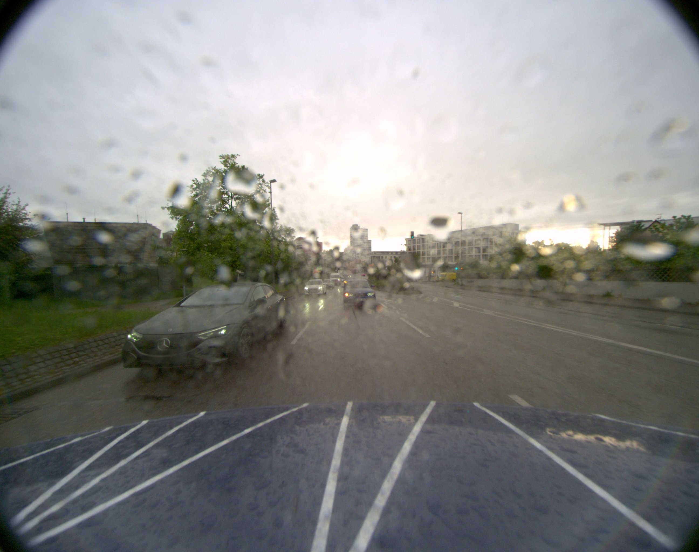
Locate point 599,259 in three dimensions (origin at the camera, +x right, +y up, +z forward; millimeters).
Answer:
(16537, 1275, 16342)

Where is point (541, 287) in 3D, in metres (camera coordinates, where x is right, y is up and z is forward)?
(14.99, -0.69, 19.27)

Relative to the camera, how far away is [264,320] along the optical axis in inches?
234

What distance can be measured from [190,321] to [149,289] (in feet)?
99.1

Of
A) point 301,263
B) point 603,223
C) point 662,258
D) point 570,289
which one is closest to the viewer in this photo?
point 662,258

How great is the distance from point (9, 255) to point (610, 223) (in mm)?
101489

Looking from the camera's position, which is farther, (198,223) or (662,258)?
(198,223)

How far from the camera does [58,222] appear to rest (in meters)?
20.6

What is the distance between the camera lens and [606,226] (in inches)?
2769

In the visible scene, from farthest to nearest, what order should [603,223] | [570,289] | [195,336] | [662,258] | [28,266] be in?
[603,223] → [570,289] → [28,266] → [662,258] → [195,336]

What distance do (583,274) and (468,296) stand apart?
759 centimetres

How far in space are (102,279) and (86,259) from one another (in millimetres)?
2374

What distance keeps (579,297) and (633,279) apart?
3170 mm

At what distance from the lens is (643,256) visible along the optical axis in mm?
13193

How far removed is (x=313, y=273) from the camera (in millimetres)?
49035

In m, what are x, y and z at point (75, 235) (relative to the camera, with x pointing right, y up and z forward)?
(-23.64, 3.71, 21.09)

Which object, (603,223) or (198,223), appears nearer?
(198,223)

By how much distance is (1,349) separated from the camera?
4.22m

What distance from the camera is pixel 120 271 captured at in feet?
76.2

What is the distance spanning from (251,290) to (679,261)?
1974 cm

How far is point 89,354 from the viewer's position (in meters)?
4.92

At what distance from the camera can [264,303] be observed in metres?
6.53

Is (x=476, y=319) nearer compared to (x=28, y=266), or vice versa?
(x=476, y=319)
